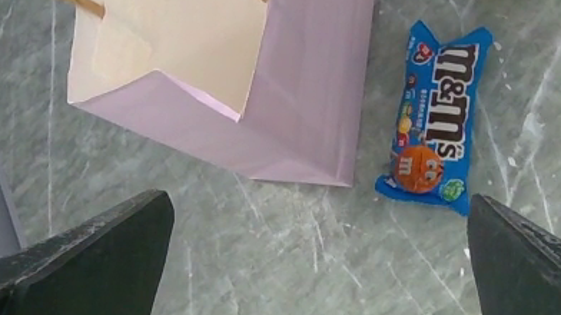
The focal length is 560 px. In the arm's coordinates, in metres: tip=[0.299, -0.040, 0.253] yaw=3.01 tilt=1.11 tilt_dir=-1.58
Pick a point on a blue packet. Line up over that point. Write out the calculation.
Blue packet: pixel (431, 146)
Spot straight below the gripper: (434, 247)
Gap right in the picture ≈ 0.004 m
Gap up in the picture ≈ 0.063 m
Picture right, in the arm's axes = (cos(yaw), sin(yaw)) = (cos(3.01), sin(3.01)) = (-0.991, 0.131)
Picture up, in the arm's axes = (-sin(yaw), cos(yaw)) = (-0.131, -0.991)
Move = gap right × picture right + gap up × picture up = 0.004 × (-0.991, 0.131) + 0.063 × (-0.131, -0.991) = (-0.012, -0.062) m
Target = tip + move = (0.299, -0.040) + (-0.012, -0.062) = (0.287, -0.102) m
Distance to move = √((-0.012)² + (-0.062)²) = 0.063 m
Lined up to begin with (within 0.02 m)? 0.063 ≥ 0.02, so no
